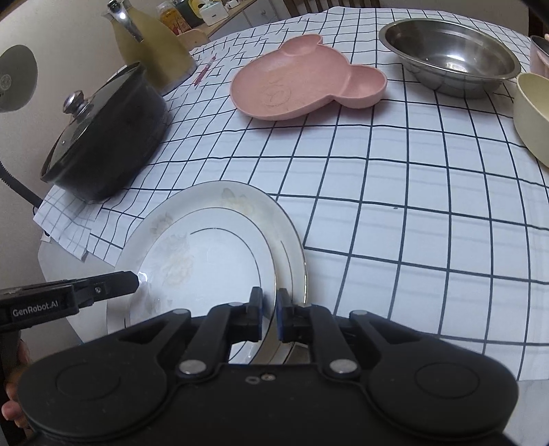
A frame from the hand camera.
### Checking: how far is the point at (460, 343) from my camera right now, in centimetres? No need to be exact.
Roughly 12 centimetres

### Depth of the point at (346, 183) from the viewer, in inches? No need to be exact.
Roughly 8 inches

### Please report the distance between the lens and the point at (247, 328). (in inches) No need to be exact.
Roughly 4 inches

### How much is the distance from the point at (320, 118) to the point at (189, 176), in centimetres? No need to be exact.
Roughly 17 centimetres

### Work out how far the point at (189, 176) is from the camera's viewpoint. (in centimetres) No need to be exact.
Roughly 30 centimetres

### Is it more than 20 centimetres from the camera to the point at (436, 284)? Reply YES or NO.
NO

